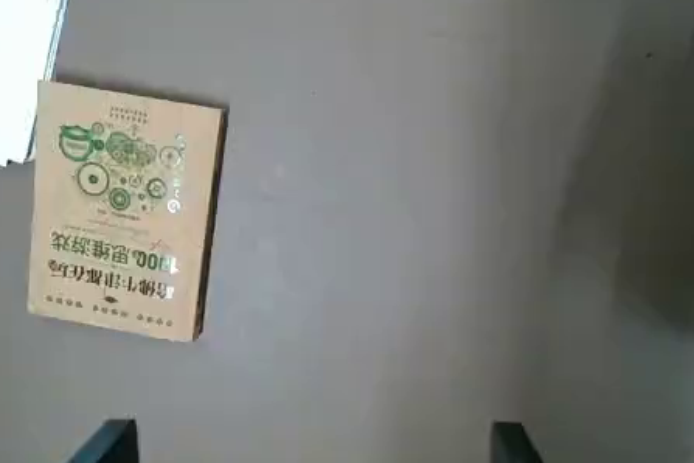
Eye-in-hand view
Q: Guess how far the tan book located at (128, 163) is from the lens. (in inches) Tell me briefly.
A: Measured from the camera, the tan book located at (128, 163) is 22.0 inches away.
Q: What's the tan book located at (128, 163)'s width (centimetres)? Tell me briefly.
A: Width-wise, the tan book located at (128, 163) comes in at 17.2 centimetres.
